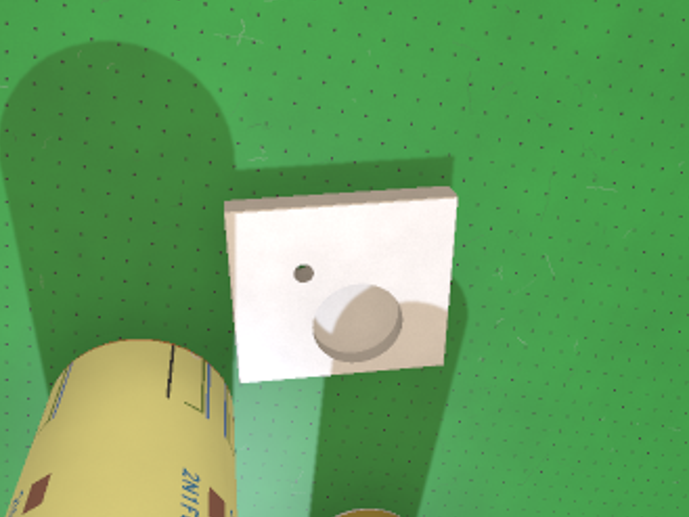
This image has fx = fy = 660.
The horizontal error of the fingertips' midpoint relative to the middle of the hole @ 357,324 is 1.5 in.
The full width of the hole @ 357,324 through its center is 1.4 in.
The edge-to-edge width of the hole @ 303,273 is 0.3 in.
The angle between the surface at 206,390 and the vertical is 0 deg.
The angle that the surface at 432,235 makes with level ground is 0 deg.
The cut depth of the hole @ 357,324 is 0.3 in.
